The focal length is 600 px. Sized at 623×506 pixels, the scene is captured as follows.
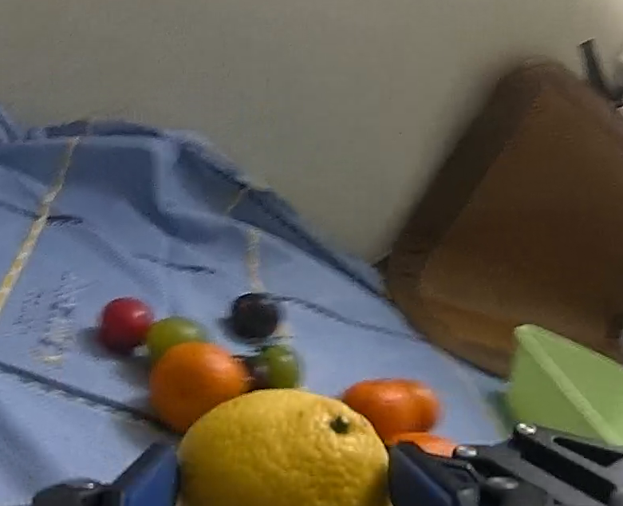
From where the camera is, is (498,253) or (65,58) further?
(498,253)

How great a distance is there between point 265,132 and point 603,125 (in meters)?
0.341

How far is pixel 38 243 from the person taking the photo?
32.2cm

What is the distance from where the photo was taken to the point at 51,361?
0.232 m

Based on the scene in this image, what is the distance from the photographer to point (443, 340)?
0.487 metres

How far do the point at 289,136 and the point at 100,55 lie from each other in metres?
0.169

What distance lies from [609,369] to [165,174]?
405 mm

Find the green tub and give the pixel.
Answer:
(613, 408)

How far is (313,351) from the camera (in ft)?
1.177

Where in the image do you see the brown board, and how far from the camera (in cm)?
(542, 216), 58.1 cm

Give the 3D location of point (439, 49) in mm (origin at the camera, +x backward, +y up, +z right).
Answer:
(-494, 181, 113)

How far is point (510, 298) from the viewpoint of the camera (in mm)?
619

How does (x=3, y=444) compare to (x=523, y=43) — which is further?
(x=523, y=43)

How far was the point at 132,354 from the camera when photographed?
0.868 ft

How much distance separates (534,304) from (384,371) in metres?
0.326

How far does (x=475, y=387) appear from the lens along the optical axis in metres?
0.431

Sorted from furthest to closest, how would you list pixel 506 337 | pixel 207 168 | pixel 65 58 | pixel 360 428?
pixel 506 337 → pixel 207 168 → pixel 65 58 → pixel 360 428

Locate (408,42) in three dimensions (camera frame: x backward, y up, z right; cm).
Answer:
(-48.5, 18.1, 8.3)

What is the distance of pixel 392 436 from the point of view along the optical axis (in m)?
0.264

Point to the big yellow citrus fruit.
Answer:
(286, 492)
